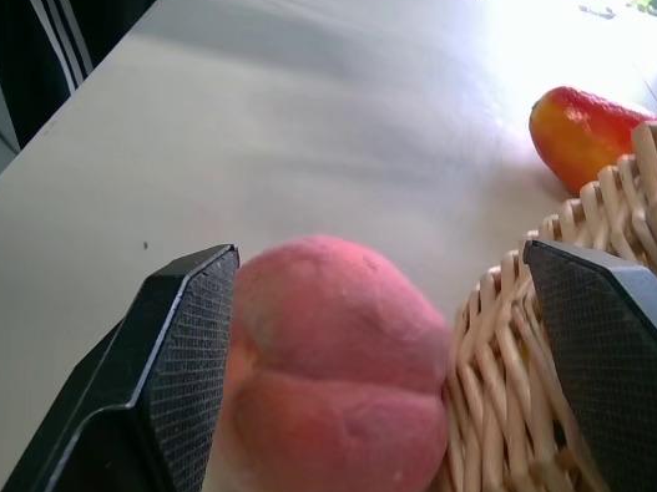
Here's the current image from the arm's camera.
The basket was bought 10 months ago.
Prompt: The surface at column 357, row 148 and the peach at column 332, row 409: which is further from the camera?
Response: surface at column 357, row 148

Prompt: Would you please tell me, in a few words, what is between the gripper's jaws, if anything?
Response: A pinkish peach

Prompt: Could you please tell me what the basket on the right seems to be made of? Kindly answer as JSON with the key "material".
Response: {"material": "woven wicker"}

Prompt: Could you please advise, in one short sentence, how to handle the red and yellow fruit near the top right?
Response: Please grip it gently around its middle so that it isn't bruised.

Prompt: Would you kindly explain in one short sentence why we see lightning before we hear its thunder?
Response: Light travels much faster than sound, so the flash reaches us first.

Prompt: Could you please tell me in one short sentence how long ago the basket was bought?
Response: The basket was bought 10 months ago.

